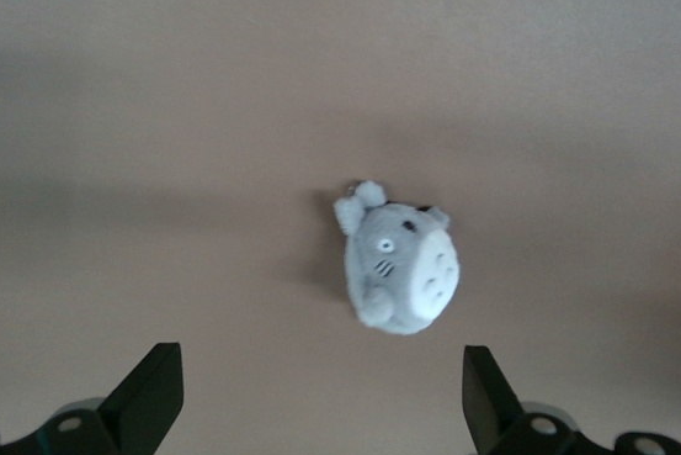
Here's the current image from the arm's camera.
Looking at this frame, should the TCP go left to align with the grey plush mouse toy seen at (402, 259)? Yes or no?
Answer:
No.
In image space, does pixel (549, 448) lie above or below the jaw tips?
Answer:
Below.
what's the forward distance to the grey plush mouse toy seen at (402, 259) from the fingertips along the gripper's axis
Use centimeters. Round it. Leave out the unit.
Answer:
16
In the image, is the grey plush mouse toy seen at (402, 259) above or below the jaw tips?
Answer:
Above.
